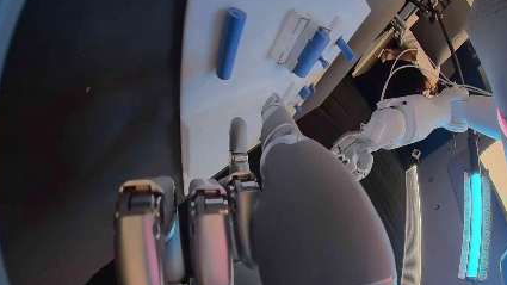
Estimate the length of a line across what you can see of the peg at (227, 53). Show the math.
Actual size: about 4.9 cm
Edges: (222, 79), (237, 8)
Apparent size = sqrt((237 - 222)^2 + (79 - 8)^2) = 73 px
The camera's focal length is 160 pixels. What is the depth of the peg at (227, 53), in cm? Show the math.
Distance from the camera = focal length * actual size / apparent size = 160 * 4.9 / 73 = 10.7 cm
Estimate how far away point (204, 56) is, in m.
0.112
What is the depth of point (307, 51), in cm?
17.8
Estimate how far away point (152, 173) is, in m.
0.170
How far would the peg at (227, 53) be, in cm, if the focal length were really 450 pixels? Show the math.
Distance from the camera = focal length * actual size / apparent size = 450 * 4.9 / 73 = 30.2 cm
